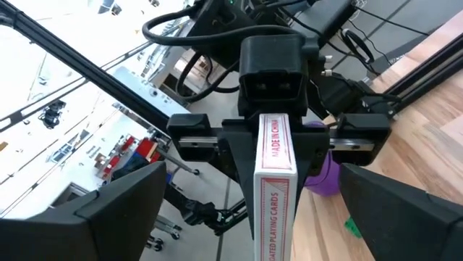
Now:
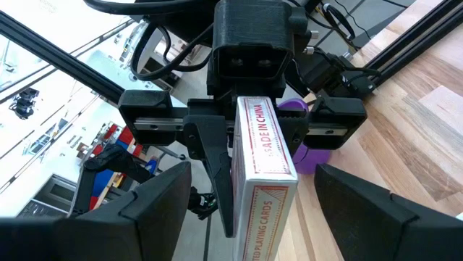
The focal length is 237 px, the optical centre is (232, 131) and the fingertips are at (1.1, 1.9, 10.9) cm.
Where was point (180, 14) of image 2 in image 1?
[220, 45]
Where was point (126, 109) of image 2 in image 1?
[173, 129]
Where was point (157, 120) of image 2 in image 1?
[197, 138]
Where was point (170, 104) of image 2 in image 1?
[208, 125]
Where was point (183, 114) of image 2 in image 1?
[217, 133]
